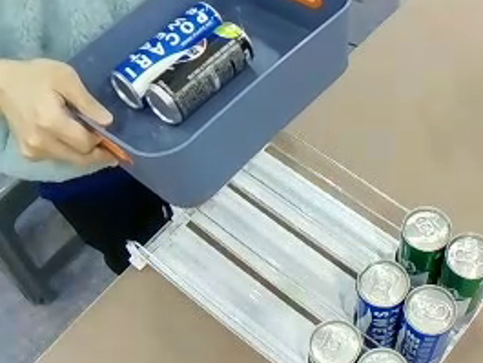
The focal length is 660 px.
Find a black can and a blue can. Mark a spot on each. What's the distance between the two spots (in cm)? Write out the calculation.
Black can: pixel (197, 79), depth ~ 63.5 cm
Blue can: pixel (181, 42), depth ~ 65.9 cm
Offset across the image ~ 5.0 cm
Depth offset = 65.9 - 63.5 = 2.4 cm
Distance = sqrt(offset across the image**2 + depth offset**2) = sqrt(5.0**2 + 2.4**2) = 5.5 cm
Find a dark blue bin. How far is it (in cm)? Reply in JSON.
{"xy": [184, 161], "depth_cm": 57.0}
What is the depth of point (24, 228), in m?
1.817
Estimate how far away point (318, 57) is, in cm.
65.4
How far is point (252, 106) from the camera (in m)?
0.610
